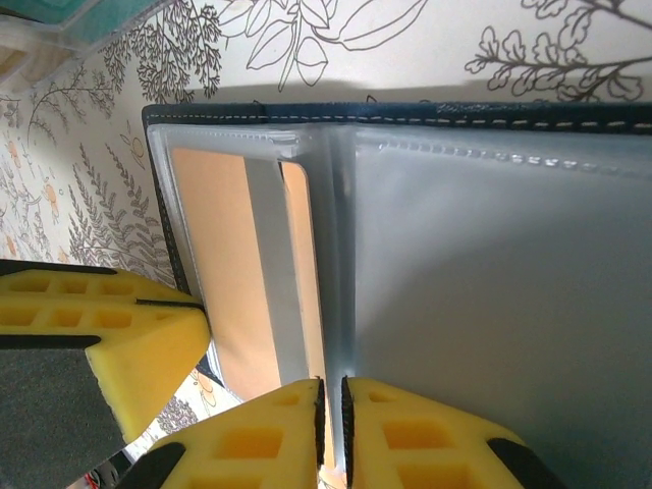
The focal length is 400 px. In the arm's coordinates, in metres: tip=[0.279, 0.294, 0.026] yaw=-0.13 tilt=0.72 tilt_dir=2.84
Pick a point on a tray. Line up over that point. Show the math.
Tray: at (61, 25)
Where the gripper would land: (355, 378)
Gap right in the picture ≈ -0.113 m
Gap up in the picture ≈ 0.092 m
Picture right, in the arm's axes = (cos(yaw), sin(yaw)) = (cos(-0.13), sin(-0.13)) = (0.992, -0.130)
Picture up, in the arm's axes = (-sin(yaw), cos(yaw)) = (0.130, 0.992)
Move = gap right × picture right + gap up × picture up = -0.113 × (0.992, -0.130) + 0.092 × (0.130, 0.992) = (-0.100, 0.106) m
Target = tip + move = (0.279, 0.294) + (-0.100, 0.106) = (0.179, 0.400) m
Length of the move = √((-0.100)² + 0.106²) = 0.146 m
Lined up before the move (within 0.02 m)? 0.146 ≥ 0.02, so no
